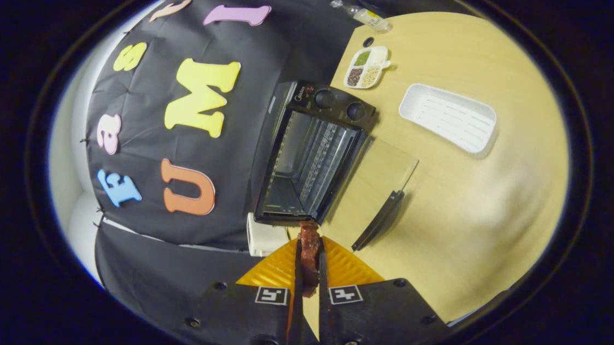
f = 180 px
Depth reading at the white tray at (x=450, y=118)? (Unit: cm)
Approx. 18.3 centimetres.
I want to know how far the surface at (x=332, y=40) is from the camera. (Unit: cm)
Approx. 53.8 centimetres.
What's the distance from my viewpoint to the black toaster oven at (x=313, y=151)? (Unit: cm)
Approx. 48.3 centimetres.
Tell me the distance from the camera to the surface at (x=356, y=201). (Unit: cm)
Approx. 36.9 centimetres.
